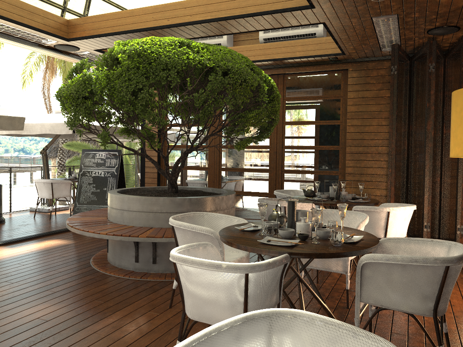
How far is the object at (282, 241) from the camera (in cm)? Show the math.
Edge pixels: (262, 239), (301, 243)
True size ≈ 25.6 cm
Size in pixels = sqrt((301 - 262)^2 + (243 - 239)^2) = 39 px
Focal length ≈ 400 px
Distance = focal length * true size / size in pixels = 400 * 25.6 / 39 = 262.6 cm
